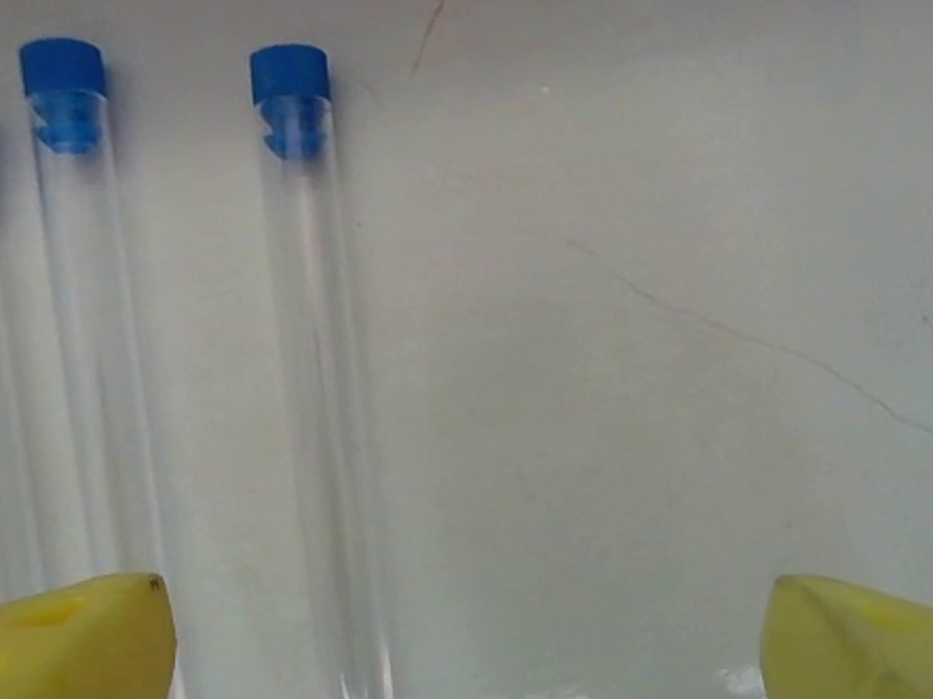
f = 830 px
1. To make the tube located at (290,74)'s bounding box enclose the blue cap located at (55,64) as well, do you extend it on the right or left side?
left
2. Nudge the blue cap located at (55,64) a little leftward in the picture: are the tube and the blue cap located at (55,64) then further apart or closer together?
further apart
